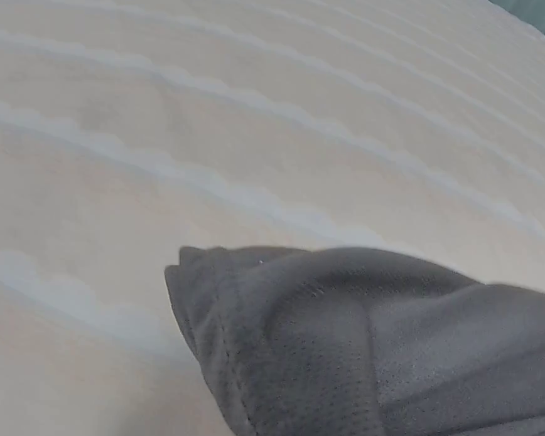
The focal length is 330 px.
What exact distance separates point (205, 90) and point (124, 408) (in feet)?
0.591

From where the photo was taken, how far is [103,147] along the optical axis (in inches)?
6.37

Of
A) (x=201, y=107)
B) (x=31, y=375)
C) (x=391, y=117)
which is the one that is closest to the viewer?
(x=31, y=375)

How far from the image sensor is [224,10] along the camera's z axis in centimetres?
27.7

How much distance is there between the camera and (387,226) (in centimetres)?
17.0

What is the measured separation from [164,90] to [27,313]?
0.146 meters

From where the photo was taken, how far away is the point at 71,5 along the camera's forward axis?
0.799 feet

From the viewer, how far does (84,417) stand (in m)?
0.095

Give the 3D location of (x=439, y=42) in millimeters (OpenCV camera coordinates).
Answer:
(216, -240, 373)

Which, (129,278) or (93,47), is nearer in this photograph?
(129,278)

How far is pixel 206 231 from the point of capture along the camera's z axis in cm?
14.6

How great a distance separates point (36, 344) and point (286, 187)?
5.24 inches

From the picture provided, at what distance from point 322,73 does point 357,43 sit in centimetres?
9.0

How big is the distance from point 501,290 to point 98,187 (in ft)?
0.730

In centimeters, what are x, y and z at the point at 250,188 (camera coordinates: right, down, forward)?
(-1.1, -1.5, 16.5)

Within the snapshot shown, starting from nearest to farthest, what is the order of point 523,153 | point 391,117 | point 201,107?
point 201,107
point 391,117
point 523,153

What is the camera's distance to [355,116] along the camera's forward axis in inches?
8.68

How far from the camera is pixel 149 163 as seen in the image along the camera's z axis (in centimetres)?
16.1

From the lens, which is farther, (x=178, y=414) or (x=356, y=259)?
(x=356, y=259)

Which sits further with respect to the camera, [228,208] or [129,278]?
[228,208]

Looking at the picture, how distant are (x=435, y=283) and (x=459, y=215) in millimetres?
62

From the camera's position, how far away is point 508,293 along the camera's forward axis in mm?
157

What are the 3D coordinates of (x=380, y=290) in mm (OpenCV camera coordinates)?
(50, 34, 144)
